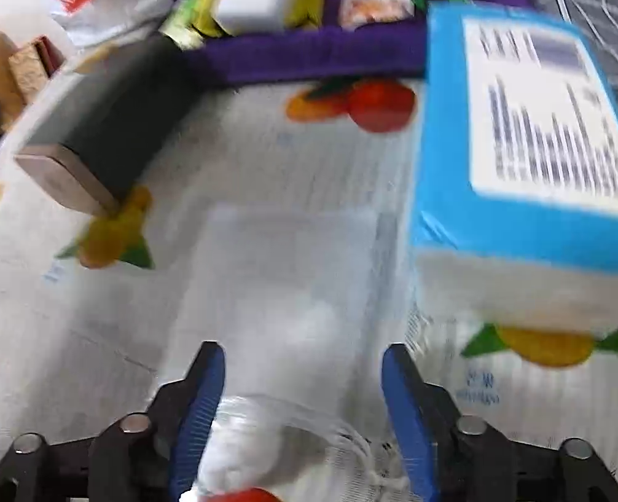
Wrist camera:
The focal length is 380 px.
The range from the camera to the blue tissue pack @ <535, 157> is 10.5 centimeters.
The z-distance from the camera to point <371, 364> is 14.2 centimeters.
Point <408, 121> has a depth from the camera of 20.6 centimeters.
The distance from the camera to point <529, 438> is 11.2 centimeters.
